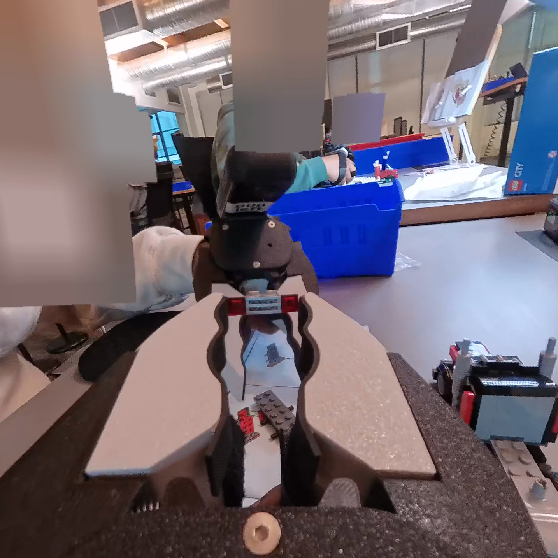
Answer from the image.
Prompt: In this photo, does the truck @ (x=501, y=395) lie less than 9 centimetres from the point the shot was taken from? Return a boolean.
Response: false

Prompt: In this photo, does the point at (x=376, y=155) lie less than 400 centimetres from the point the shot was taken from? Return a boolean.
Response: true

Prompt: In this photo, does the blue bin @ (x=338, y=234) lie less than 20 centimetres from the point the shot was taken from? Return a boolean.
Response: false

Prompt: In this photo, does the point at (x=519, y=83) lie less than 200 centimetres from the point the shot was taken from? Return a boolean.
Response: false

